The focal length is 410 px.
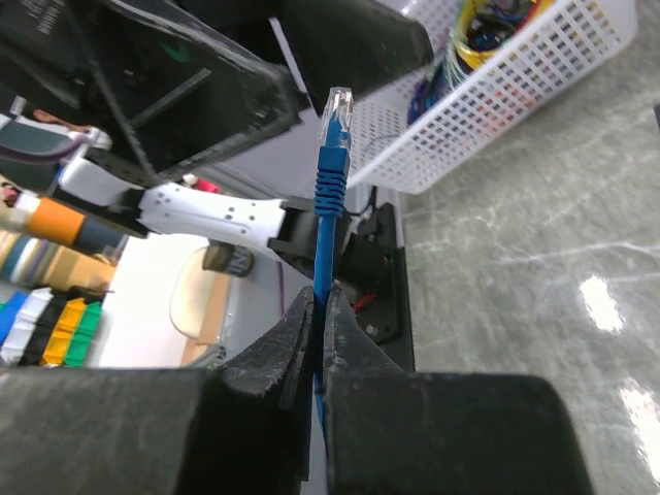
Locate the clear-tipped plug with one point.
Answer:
[332,112]

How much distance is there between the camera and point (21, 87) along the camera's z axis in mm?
217

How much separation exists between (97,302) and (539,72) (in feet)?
7.37

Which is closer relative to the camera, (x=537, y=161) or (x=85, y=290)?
(x=537, y=161)

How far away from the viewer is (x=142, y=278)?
2.12 meters

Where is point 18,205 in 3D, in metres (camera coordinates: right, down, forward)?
(-1.612, -0.200, 2.024)

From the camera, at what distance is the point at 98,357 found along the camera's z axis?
6.213 ft

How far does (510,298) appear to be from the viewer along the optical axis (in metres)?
0.36

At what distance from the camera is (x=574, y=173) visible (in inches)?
14.24

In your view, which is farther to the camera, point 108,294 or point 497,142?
point 108,294

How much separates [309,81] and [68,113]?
15.4 centimetres

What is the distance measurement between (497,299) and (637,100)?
20.6 cm

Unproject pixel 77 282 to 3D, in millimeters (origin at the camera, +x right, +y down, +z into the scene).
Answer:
(-1370, 193, 2120)

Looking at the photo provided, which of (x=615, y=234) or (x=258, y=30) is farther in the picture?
(x=615, y=234)

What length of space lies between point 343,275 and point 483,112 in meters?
0.23

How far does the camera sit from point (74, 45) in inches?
8.20

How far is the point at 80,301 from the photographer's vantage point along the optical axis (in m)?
1.97

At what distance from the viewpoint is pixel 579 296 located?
0.32 m
